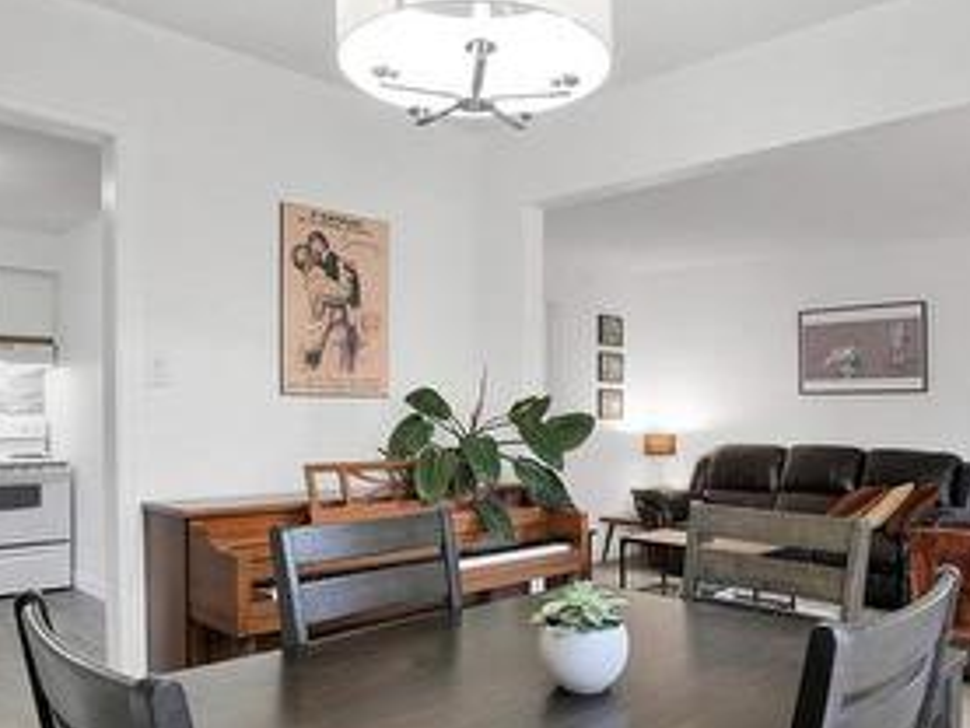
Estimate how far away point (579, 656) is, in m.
1.28
